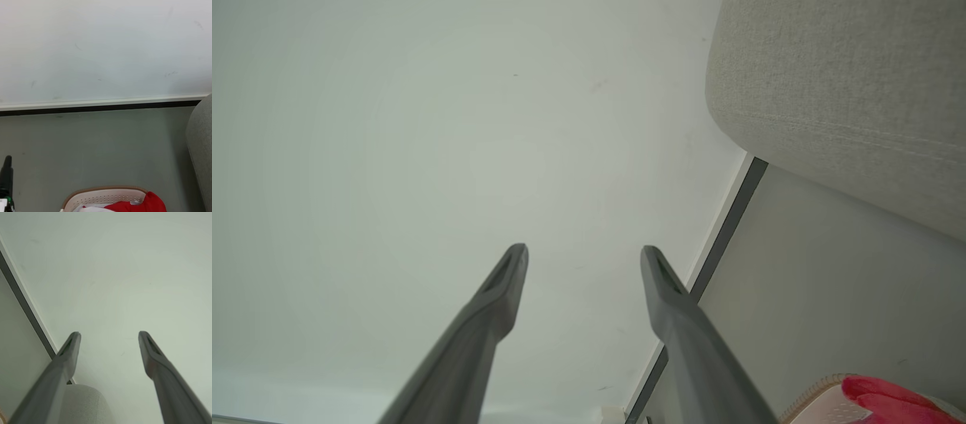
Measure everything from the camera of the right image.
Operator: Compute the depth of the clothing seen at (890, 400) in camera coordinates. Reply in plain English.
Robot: Looks like 25.0 centimetres.
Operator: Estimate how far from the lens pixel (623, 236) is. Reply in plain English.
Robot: 73.2 centimetres.
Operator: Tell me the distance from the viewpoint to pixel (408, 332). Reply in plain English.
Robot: 81.6 centimetres, roughly.
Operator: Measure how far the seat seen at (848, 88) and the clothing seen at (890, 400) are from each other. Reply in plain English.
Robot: 29.1 centimetres
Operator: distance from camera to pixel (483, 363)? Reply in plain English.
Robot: Pixel (483, 363) sits about 7.1 centimetres away.
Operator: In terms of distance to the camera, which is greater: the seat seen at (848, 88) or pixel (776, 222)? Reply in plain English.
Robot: Probably pixel (776, 222).
